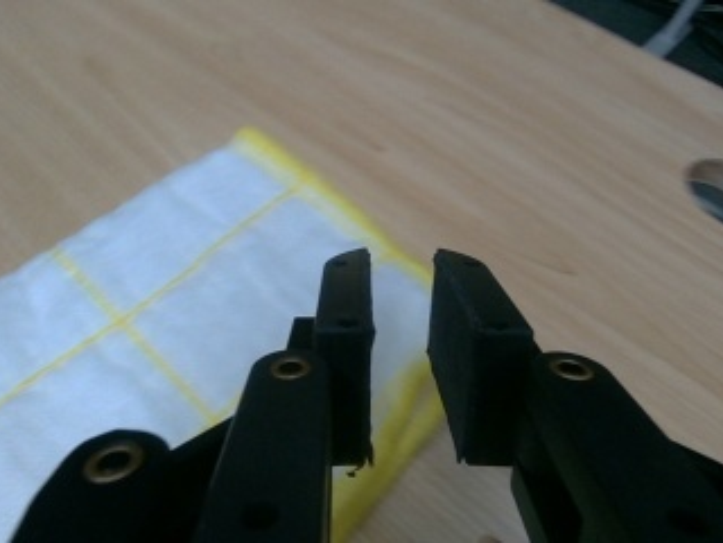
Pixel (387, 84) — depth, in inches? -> 10.1 in
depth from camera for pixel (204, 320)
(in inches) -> 6.6 in
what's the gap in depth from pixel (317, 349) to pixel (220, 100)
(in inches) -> 6.2 in
